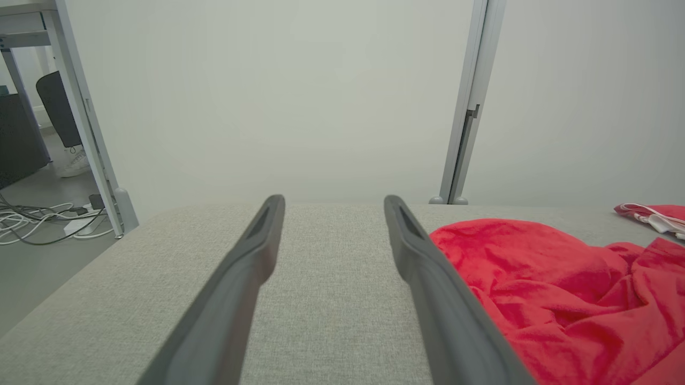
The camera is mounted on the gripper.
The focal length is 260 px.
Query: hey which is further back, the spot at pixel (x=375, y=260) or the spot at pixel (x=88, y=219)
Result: The spot at pixel (x=88, y=219) is more distant.
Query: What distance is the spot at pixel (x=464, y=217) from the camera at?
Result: The depth is 16.2 inches.
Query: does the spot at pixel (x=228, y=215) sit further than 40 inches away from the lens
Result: no
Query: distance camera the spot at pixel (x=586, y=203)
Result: Somewhere near 29.7 inches.
